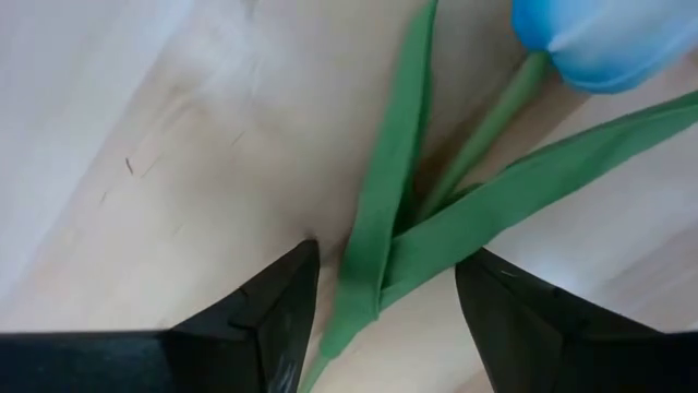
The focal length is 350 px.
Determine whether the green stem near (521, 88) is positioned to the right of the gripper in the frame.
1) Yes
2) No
1
